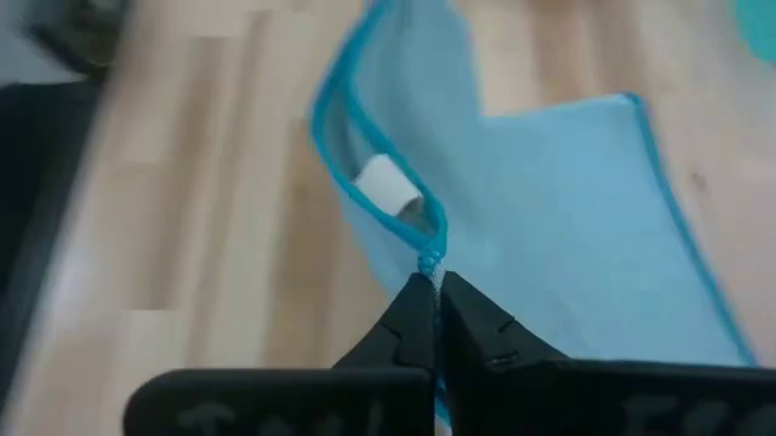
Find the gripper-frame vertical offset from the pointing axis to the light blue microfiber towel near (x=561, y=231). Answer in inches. down 1.5 inches
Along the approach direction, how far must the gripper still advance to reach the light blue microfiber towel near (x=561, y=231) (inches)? about 5.3 inches
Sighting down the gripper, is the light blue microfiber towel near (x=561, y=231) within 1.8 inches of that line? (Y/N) N
